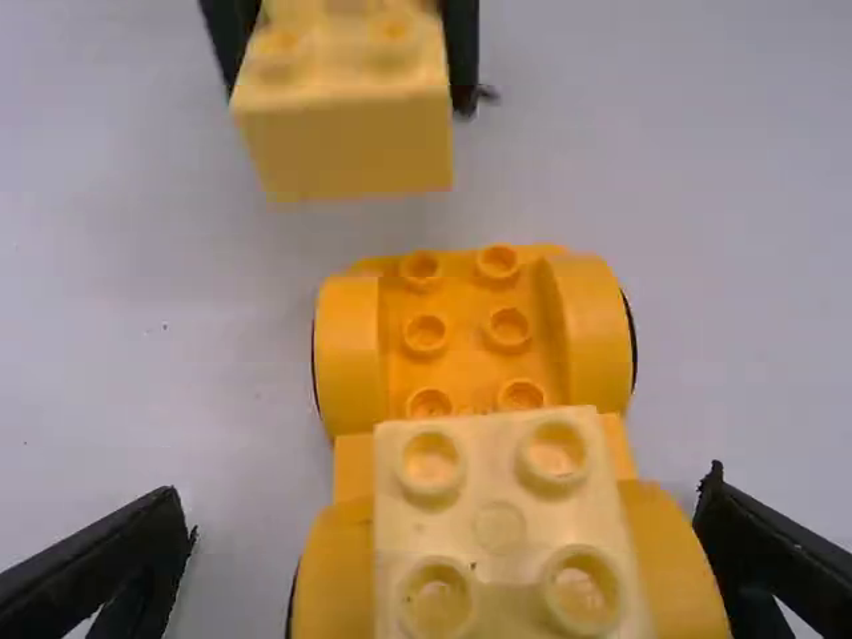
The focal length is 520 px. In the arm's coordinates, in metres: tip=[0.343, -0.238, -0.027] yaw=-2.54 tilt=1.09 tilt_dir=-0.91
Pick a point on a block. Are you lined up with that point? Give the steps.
Block: pixel (501, 533)
Going straight down, the gripper lands at: (440, 513)
Offset right in the picture ≈ 0.011 m
Offset up in the picture ≈ -0.011 m
Picture right, in the arm's axes = (cos(yaw), sin(yaw)) = (cos(-2.54), sin(-2.54)) = (-0.824, -0.566)
Picture up, in the arm's axes = (-sin(yaw), cos(yaw)) = (0.566, -0.824)
Move = offset right * picture right + offset up * picture up = 0.011 * (-0.824, -0.566) + (-0.011) * (0.566, -0.824) = (-0.015, 0.003) m
New position = tip + move = (0.343, -0.238) + (-0.015, 0.003) = (0.328, -0.235) m
Distance to move = sqrt((-0.015)^2 + 0.003^2) = 0.015 m
Lined up (within 0.02 m)? 0.015 < 0.02, so yes
